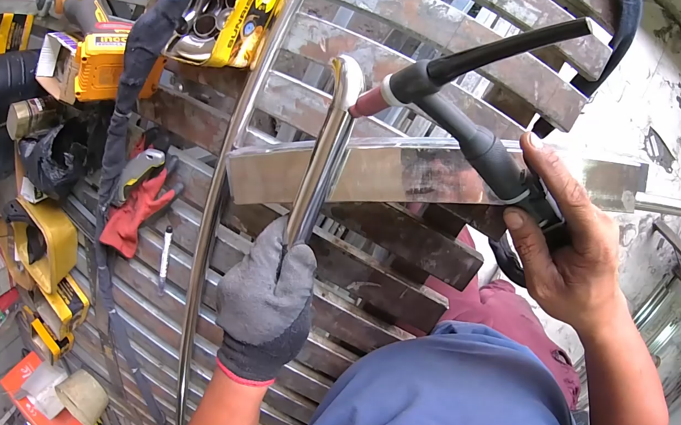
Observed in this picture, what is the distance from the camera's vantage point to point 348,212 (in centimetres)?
38.9

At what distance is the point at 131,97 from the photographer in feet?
1.028

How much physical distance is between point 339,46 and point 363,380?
1.182 ft

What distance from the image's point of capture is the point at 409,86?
18.9 centimetres

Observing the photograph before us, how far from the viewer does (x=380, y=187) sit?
0.958 feet

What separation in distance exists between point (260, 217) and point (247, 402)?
216 millimetres

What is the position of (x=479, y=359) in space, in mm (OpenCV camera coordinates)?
(152, 160, 324)

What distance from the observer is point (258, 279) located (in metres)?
0.287

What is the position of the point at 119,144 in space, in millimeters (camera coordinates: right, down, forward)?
(-281, -94, 359)

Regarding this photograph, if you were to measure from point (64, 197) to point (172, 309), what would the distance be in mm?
303

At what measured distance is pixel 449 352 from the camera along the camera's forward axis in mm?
348

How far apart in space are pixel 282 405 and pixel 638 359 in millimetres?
555

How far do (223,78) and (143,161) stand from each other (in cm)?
15.9

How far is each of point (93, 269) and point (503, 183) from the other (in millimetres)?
707

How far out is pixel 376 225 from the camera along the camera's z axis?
38.4 centimetres

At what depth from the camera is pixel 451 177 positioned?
0.907 feet

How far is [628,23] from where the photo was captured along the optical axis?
228 millimetres

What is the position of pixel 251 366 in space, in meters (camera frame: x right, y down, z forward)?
(-0.089, 0.147, 0.297)

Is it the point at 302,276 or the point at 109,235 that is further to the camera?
the point at 109,235
